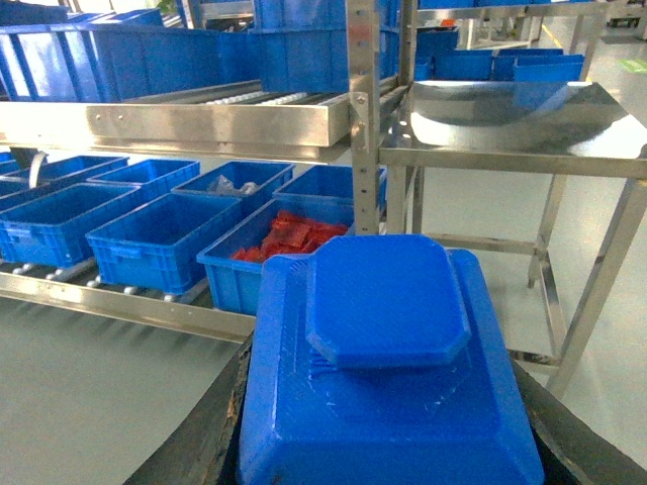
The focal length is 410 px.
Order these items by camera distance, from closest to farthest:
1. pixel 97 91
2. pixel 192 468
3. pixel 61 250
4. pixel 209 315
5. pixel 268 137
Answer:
pixel 192 468 → pixel 268 137 → pixel 97 91 → pixel 209 315 → pixel 61 250

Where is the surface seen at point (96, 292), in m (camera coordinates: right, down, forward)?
(-0.700, 0.120, 1.212)

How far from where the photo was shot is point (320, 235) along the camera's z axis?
132.8cm

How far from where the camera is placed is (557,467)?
2.45 inches

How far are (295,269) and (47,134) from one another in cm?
106.5

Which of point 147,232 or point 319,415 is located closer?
point 319,415

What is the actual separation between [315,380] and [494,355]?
3.1cm

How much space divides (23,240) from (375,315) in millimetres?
1658

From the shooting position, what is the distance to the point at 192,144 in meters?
0.81

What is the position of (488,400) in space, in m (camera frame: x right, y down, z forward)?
(0.024, 0.023, 0.064)

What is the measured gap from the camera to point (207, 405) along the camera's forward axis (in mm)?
71

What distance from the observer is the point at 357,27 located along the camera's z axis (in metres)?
0.73

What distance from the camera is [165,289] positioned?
3.981ft

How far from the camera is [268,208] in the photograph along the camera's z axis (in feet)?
4.56

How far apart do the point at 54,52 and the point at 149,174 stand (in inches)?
50.45

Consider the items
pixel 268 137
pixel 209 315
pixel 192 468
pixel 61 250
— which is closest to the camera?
pixel 192 468

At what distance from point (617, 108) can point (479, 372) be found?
3.965ft

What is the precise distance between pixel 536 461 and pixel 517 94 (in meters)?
1.32

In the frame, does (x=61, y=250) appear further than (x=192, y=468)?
Yes

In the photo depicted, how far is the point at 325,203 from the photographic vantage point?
1402 mm

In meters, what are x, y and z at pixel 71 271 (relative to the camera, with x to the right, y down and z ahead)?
(-0.848, 0.062, 1.323)

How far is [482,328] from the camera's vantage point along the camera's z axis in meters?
0.07

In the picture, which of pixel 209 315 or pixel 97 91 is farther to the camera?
pixel 209 315
